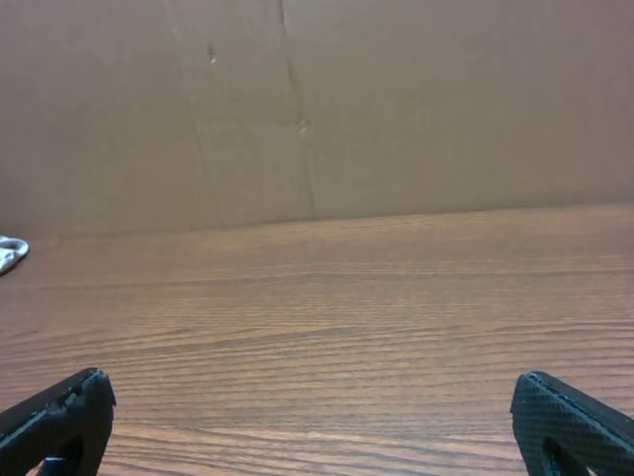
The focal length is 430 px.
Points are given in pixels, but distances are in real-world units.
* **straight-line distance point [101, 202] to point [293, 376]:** 489 mm
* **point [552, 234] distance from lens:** 524 mm
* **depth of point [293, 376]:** 363 mm
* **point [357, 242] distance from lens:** 571 mm
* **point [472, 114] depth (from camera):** 567 mm
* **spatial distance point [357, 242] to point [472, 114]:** 228 mm
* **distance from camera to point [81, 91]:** 595 mm
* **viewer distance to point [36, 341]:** 455 mm
